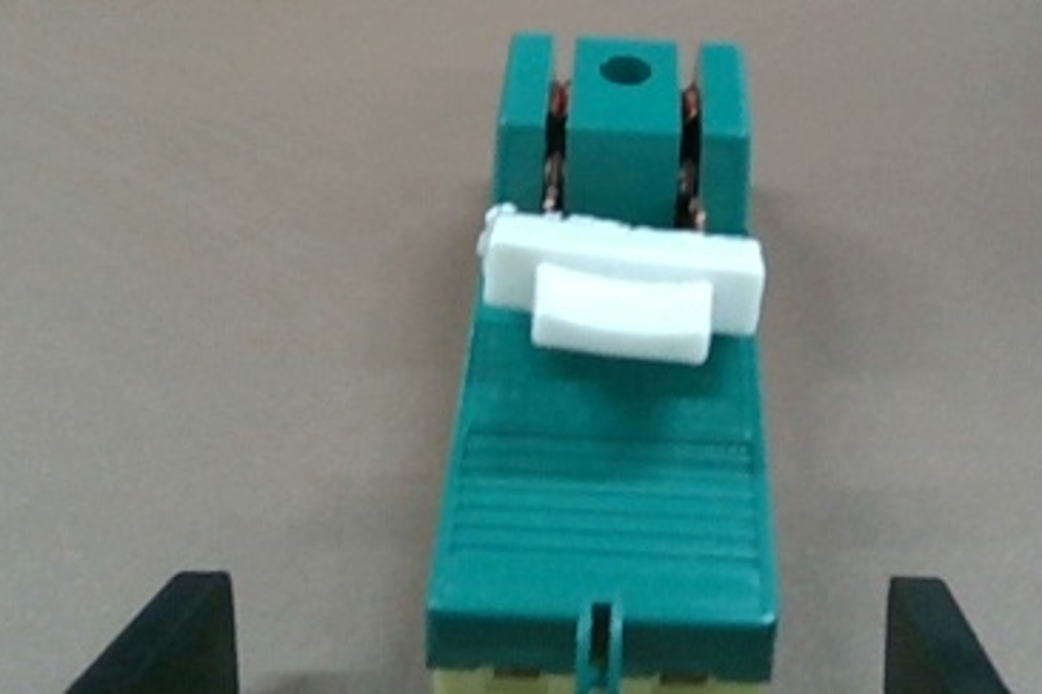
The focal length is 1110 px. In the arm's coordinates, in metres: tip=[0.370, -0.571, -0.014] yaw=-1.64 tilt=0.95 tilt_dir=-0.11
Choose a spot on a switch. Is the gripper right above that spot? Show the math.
Switch: at (615, 435)
Where the gripper would land: (561, 639)
Gap right in the picture ≈ 0.006 m
Gap up in the picture ≈ 0.012 m
Picture right, in the arm's axes = (cos(yaw), sin(yaw)) = (cos(-1.64), sin(-1.64)) = (-0.069, -0.998)
Picture up, in the arm's axes = (-sin(yaw), cos(yaw)) = (0.998, -0.069)
Move = gap right · picture right + gap up · picture up = 0.006 · (-0.069, -0.998) + 0.012 · (0.998, -0.069) = (0.012, -0.007) m
Goal = tip + move = (0.370, -0.571) + (0.012, -0.007) = (0.382, -0.578) m
Length of the move = √(0.012² + (-0.007)²) = 0.014 m
Lined up (within 0.02 m)? 0.014 < 0.02, so yes
